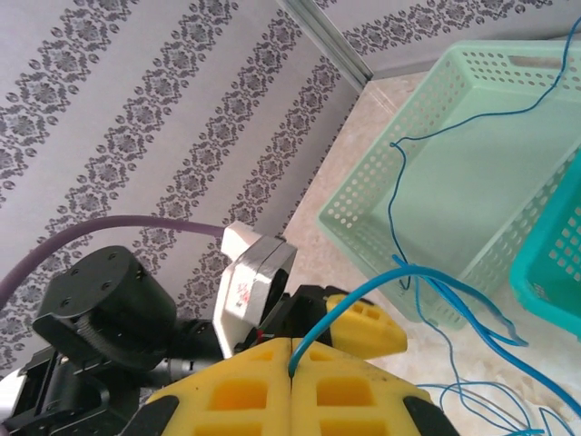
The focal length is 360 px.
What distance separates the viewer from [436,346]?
41.4 cm

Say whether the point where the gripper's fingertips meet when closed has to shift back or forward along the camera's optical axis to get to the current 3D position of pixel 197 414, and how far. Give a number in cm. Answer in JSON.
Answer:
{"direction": "back", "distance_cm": 3.4}

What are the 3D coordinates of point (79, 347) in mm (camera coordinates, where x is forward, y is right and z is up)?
(224, -134, -80)

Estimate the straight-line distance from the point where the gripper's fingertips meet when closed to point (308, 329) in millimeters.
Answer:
179

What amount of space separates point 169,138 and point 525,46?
0.559m

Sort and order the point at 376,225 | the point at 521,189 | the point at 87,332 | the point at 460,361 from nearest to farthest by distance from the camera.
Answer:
the point at 87,332 < the point at 460,361 < the point at 521,189 < the point at 376,225

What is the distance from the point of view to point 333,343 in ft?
0.888

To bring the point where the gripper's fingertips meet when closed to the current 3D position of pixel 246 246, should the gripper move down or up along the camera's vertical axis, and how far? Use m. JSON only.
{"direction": "up", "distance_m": 0.020}

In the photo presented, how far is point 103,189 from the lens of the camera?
2.019 ft

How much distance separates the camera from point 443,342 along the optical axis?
16.13 inches

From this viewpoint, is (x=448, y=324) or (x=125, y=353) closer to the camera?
(x=125, y=353)

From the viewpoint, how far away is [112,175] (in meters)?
0.619

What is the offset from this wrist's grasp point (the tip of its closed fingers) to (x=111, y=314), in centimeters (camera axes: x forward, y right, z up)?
(11.7, -10.7, -2.0)

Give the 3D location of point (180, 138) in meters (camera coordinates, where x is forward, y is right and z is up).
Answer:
(0.668, -0.207, 0.156)

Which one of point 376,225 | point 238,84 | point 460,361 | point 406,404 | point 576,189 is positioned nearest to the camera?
point 406,404

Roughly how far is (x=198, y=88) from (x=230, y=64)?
0.081m

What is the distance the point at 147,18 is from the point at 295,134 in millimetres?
354

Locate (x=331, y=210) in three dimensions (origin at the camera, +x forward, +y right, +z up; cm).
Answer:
(56.0, 6.4, 1.8)

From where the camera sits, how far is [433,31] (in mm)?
626

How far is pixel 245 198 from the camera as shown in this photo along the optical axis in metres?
0.764

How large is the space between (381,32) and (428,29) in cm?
9.9

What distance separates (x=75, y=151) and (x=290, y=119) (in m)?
0.421

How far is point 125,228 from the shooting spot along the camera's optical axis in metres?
0.645

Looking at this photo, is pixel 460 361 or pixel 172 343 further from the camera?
pixel 460 361

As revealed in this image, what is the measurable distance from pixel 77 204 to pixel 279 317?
510 mm

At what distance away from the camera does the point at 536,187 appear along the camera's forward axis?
13.06 inches
